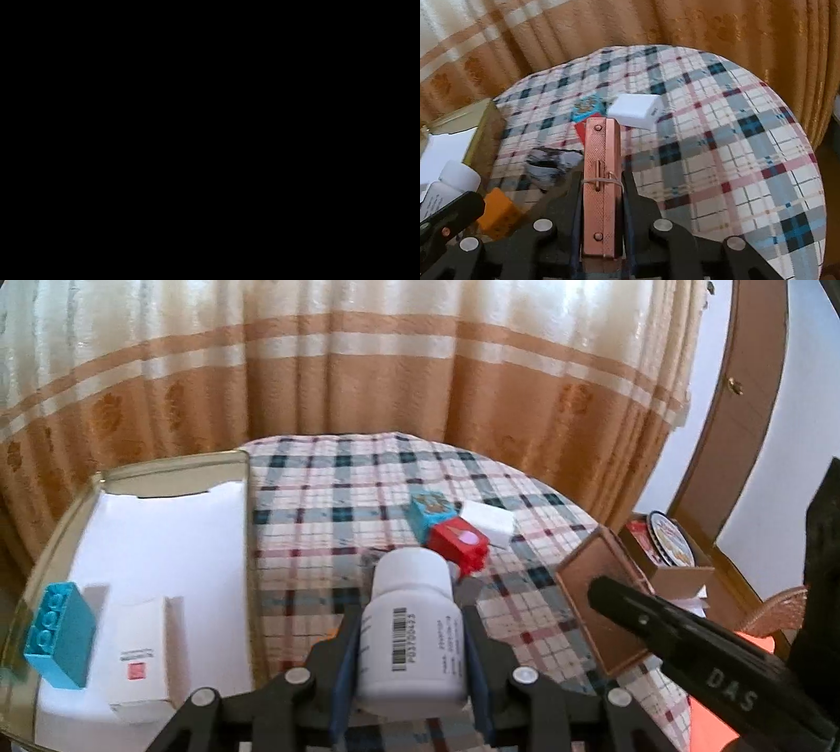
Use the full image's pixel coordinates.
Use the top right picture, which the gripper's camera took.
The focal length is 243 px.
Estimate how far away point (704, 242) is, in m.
0.07
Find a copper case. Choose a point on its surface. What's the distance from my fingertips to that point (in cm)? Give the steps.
Where the fingertips would meet: at (601, 182), depth ~ 12.9 cm
Copper case: at (600, 191), depth ~ 10.1 cm
Forward = object depth - fingertip depth = 10.1 - 12.9 = -2.8 cm
Right of the fingertips ~ -0.1 cm
Down from the fingertips ~ -0.4 cm
Distance = sqrt(forward**2 + right**2 + down**2) = sqrt((-2.8)**2 + (-0.1)**2 + (-0.4)**2) = 2.8 cm
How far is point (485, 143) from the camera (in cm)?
31.8
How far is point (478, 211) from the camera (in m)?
0.14
